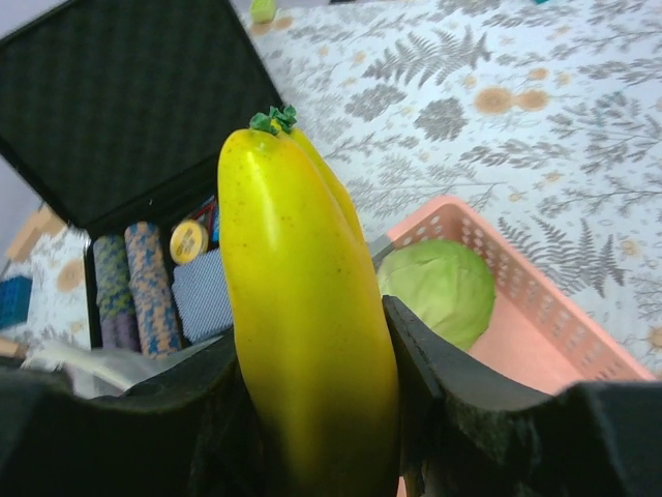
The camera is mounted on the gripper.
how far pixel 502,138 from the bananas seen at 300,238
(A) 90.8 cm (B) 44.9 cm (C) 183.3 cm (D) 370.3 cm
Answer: B
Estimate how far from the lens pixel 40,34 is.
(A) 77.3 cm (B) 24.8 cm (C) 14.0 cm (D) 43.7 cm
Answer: D
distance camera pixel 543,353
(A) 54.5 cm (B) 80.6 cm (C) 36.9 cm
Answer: C
